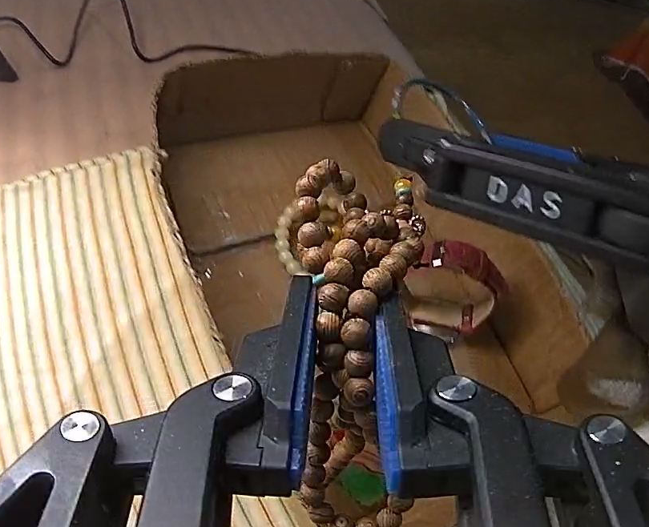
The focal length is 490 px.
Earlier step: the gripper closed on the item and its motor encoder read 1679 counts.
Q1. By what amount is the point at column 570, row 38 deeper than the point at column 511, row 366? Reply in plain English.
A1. Around 1.119 metres, I think.

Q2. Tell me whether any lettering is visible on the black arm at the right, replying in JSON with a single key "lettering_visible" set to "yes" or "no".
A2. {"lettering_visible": "yes"}

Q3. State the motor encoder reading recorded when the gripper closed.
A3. The motor encoder read 1679 counts when the gripper closed.

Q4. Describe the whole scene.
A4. A black gripper with blue-lined jaws is holding a string of brown wooden beads over an open cardboard box. A paler beaded loop and a red-strapped item that looks like a watch are also visible at the box. A striped cloth lies to the left, and a black arm marked with white letters extends in from the right.

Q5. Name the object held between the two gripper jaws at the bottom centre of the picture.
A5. It is a string of round brown wooden beads.

